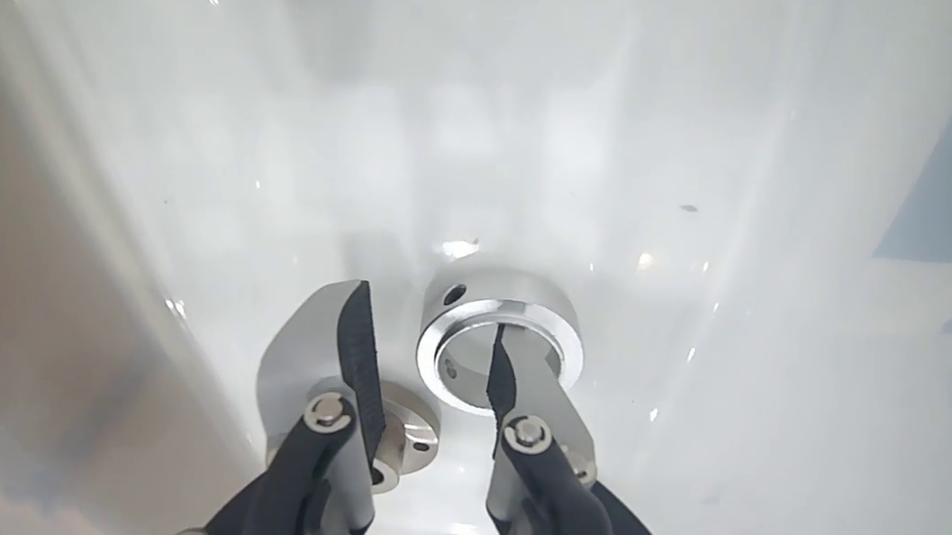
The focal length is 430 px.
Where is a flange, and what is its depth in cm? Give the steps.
Pixel: (464, 313)
Opposite edges: (417, 364), (573, 309)
Size in pixels = √((573 - 417)² + (364 - 309)²) = 165 px
Real size ≈ 4.8 cm
Distance = focal length · real size / size in pixels = 430 · 4.8 / 165 = 12.5 cm
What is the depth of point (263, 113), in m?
0.104
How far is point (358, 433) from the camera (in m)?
0.087
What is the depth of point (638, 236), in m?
0.114
